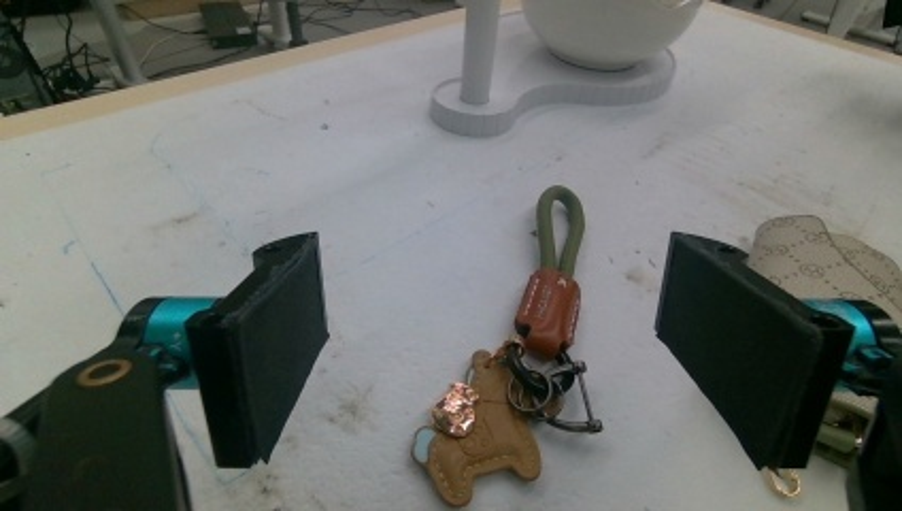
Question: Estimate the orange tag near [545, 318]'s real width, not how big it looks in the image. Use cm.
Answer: 2.2

